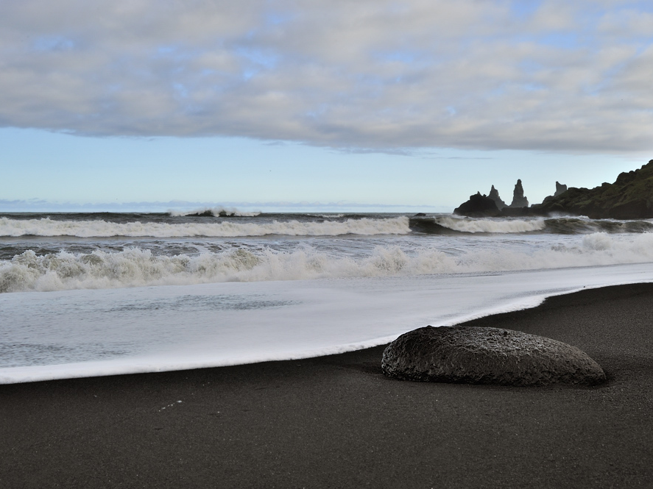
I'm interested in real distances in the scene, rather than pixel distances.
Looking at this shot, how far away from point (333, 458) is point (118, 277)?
27.8 feet

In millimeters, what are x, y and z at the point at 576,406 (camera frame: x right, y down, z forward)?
(1421, 922, 2868)

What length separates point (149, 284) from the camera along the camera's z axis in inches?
374

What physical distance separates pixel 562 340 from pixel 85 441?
158 inches

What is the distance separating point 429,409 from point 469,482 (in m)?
0.80

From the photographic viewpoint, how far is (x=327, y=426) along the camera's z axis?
8.57 feet

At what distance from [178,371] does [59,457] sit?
1318 mm

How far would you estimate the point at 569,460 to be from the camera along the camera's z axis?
2212 mm

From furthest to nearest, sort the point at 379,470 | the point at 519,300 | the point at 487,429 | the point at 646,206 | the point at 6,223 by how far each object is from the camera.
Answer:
the point at 646,206
the point at 6,223
the point at 519,300
the point at 487,429
the point at 379,470

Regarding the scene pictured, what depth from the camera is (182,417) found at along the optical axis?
9.06ft

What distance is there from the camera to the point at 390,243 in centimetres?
1824

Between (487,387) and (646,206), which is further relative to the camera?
(646,206)

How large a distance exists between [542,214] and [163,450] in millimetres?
72553

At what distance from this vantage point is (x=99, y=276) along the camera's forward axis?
31.8 feet

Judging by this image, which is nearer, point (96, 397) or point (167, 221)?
point (96, 397)

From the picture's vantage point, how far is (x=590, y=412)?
277cm

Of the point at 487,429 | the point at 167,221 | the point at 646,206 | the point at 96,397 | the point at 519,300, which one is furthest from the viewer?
the point at 646,206

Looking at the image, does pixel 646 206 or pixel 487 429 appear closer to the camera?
pixel 487 429

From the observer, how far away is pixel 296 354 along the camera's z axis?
4.04 meters

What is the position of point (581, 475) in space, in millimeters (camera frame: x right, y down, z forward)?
(1056, 958, 2087)

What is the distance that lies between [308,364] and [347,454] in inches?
60.7

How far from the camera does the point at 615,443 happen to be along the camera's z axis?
2368 mm

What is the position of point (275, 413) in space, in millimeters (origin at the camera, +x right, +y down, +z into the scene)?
(-284, 948, 2823)
